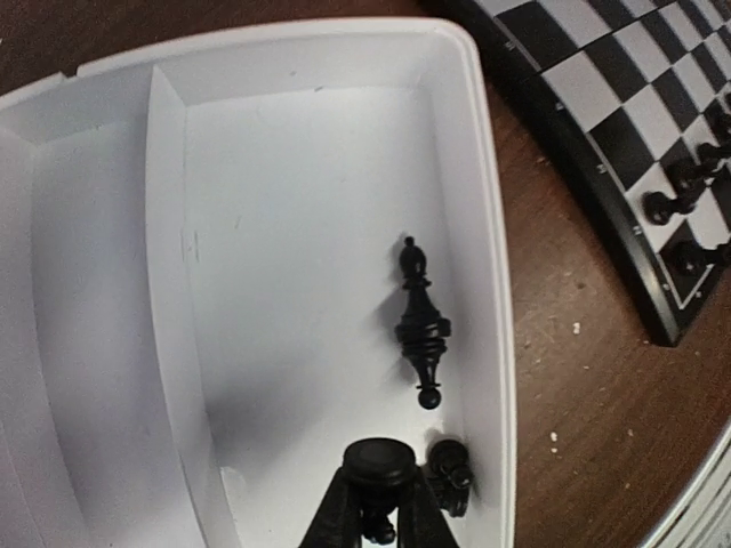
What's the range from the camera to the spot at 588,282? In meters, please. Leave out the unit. 0.155
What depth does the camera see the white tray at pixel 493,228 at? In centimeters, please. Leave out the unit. 10.6
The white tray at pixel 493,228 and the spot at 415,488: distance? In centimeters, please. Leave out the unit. 7.3
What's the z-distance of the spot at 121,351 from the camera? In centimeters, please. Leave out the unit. 12.8
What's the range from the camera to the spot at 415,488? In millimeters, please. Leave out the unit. 79
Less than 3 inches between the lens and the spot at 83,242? no
